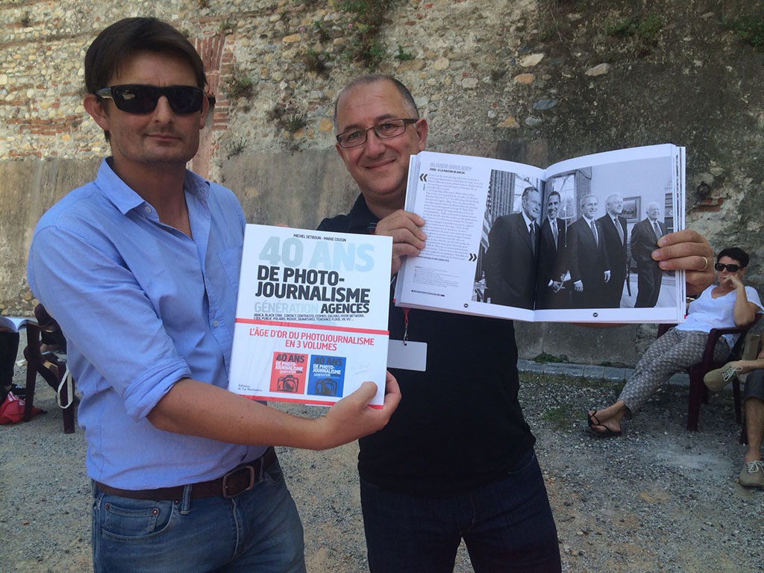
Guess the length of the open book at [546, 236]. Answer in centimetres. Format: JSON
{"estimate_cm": 46.5}
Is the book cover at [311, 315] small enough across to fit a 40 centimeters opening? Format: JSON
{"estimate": true}
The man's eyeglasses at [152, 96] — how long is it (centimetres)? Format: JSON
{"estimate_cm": 16.6}
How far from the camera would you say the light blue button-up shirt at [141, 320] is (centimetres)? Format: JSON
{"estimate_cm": 101.3}
